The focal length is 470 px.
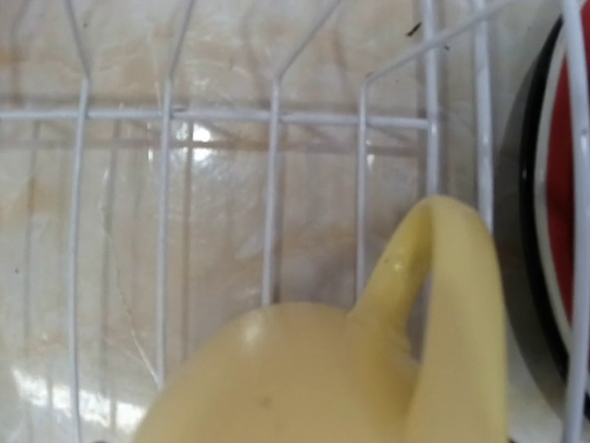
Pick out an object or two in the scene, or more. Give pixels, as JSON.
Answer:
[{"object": "cup", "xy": [304, 379]}]

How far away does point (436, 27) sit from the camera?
0.171 metres

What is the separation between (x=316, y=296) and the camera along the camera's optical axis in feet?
0.531

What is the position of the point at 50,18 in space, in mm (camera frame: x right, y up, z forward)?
(-94, 78, 161)

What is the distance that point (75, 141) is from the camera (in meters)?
0.159

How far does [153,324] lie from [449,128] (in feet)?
0.419

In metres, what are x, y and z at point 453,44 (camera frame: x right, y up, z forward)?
(0.061, 0.068, 0.171)

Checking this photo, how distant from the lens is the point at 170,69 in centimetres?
16.3

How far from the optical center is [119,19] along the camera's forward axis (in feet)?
0.533

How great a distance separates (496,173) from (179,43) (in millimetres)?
127

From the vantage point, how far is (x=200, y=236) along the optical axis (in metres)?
0.160

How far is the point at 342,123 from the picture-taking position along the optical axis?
16.6 centimetres

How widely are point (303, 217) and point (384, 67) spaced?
0.208ft

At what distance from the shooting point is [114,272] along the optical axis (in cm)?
15.7

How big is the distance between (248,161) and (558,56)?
0.359 ft
